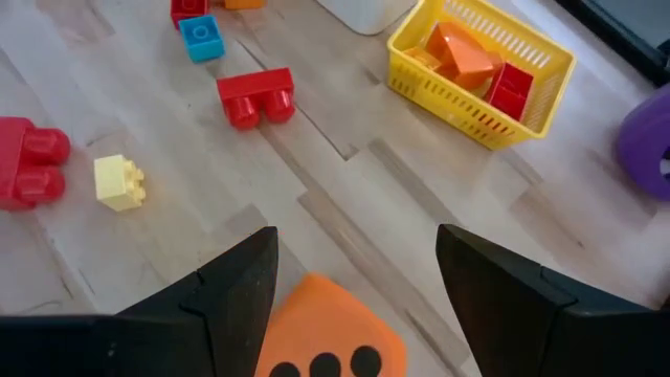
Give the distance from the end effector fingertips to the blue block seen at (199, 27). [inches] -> 11.5 in
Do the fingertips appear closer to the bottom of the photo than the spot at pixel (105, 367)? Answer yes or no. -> no
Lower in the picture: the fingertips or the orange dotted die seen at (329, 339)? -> the orange dotted die seen at (329, 339)
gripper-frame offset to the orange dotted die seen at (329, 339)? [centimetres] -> 1.3 cm left; 8.5 cm down; 4.6 cm forward
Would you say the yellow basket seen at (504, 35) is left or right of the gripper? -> right
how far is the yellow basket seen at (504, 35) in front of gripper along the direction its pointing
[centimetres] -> 27.0 cm
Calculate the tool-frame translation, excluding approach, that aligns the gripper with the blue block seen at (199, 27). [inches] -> 5.3 in left; 3.2 in up
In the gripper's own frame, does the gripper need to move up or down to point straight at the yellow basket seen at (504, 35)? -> up
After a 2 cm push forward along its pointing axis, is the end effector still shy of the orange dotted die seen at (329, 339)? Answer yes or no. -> yes
